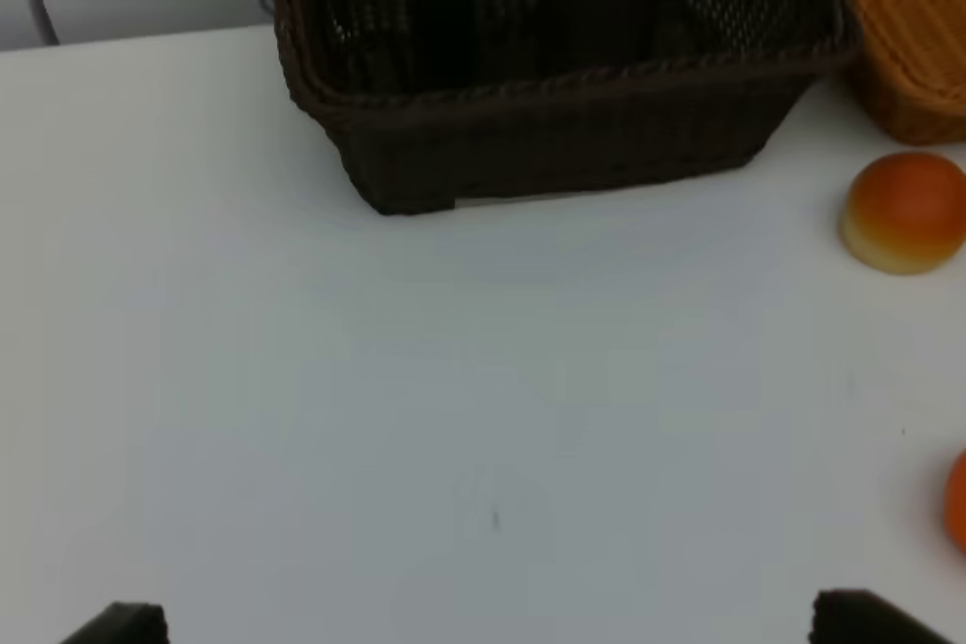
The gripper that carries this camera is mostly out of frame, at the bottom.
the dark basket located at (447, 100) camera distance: 465 mm.
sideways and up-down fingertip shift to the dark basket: 8 mm to the left; 21 mm up.
